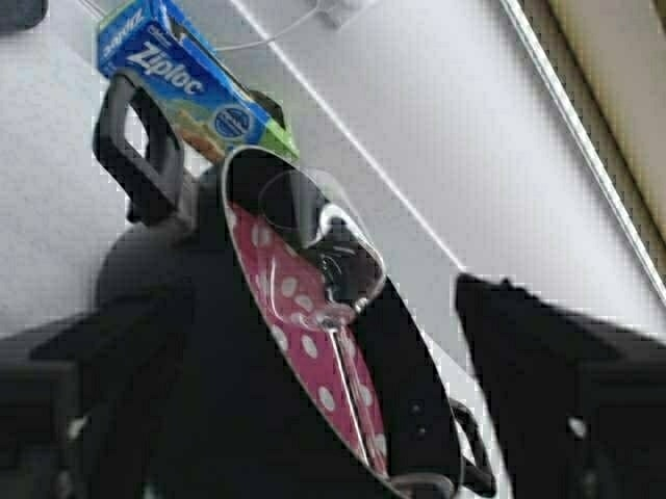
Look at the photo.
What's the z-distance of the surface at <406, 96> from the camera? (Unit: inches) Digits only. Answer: 27.7
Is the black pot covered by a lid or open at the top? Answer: The black pot is open at the top.
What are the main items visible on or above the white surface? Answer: Black pot, clear-bowled utensil, polka-dot cloth, Ziploc box
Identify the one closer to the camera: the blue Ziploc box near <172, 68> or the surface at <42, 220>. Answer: surface at <42, 220>
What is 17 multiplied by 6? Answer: 102
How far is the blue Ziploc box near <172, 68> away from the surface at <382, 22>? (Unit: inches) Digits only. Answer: 8.3
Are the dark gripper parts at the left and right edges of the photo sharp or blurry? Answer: Blurry
